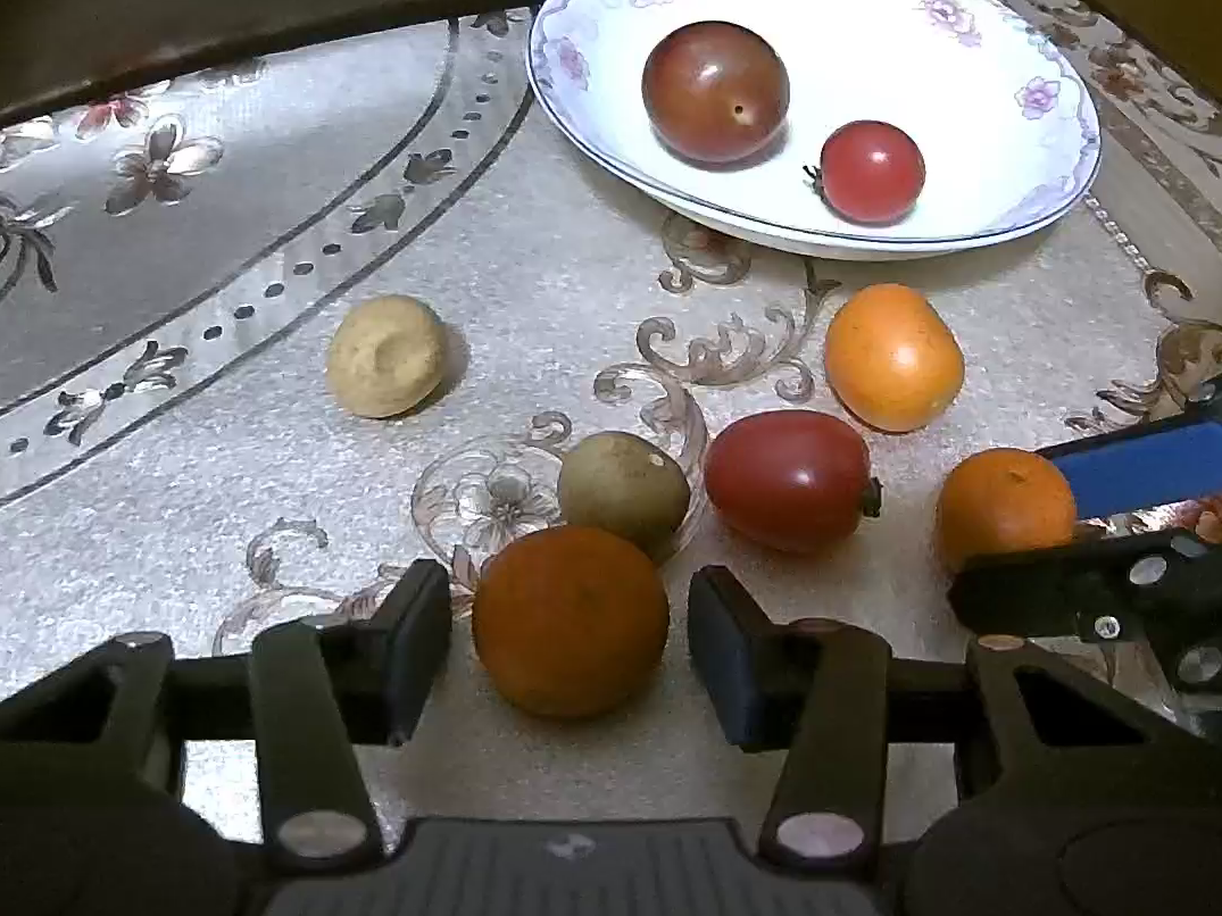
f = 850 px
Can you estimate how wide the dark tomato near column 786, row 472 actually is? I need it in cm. Roughly 3.3 centimeters.
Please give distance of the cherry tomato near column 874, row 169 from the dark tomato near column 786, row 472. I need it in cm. That's roughly 9.7 centimeters.
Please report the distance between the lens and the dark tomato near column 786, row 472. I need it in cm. The dark tomato near column 786, row 472 sits about 15.8 centimeters away.
